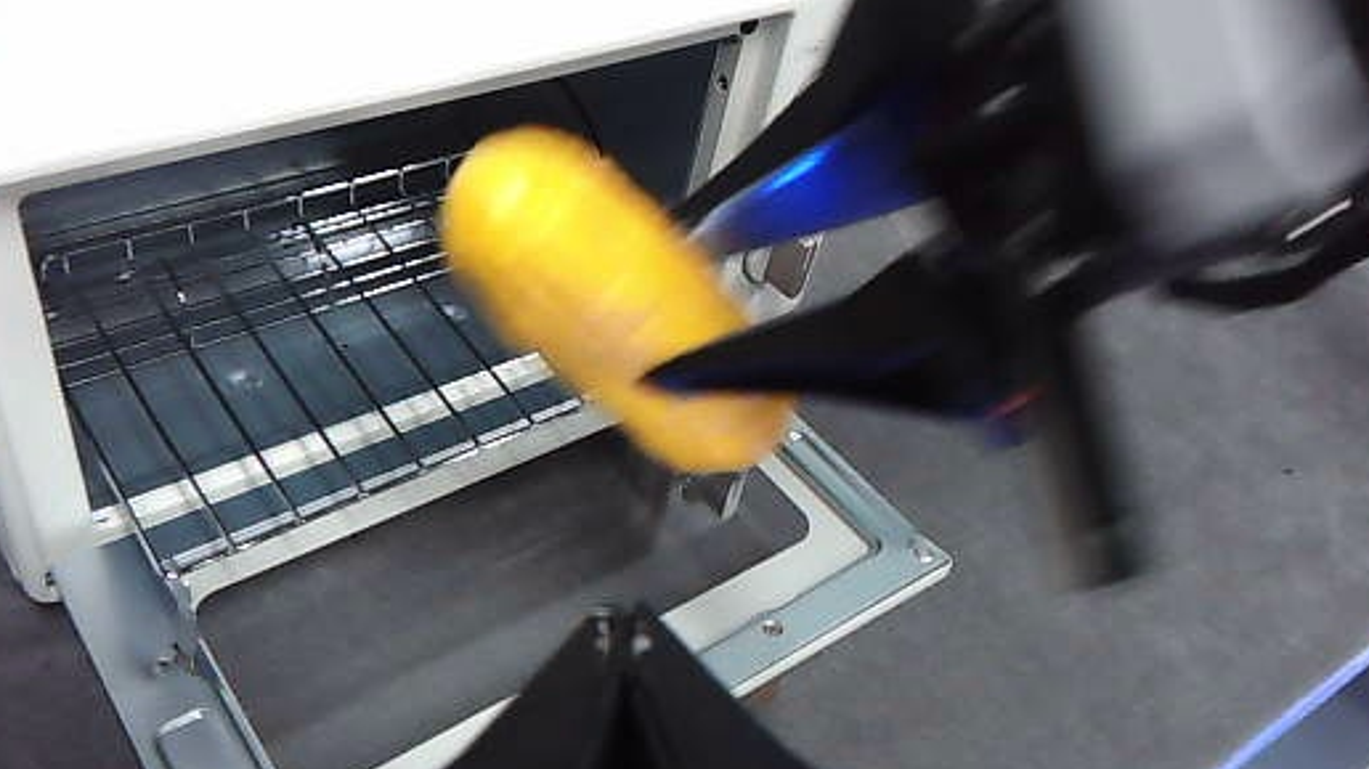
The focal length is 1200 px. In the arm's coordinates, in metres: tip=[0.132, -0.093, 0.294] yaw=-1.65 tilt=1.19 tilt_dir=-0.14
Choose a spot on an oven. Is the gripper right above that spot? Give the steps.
Oven: pixel (157, 75)
Going straight down, the gripper lands: below the image
Offset right in the image: about -0.120 m
Offset up in the image: about 0.237 m
Image right, in the arm's axes = (cos(yaw), sin(yaw)) = (cos(-1.65), sin(-1.65)) = (-0.079, -0.997)
Image up, in the arm's axes = (-sin(yaw), cos(yaw)) = (0.997, -0.079)
Move = offset right * image right + offset up * image up = -0.120 * (-0.079, -0.997) + 0.237 * (0.997, -0.079) = (0.246, 0.101) m
Target = tip + move = (0.132, -0.093) + (0.246, 0.101) = (0.378, 0.008) m
Length of the move = sqrt(0.246^2 + 0.101^2) = 0.266 m
Lined up (within 0.02 m)? 0.266 >= 0.02, so no
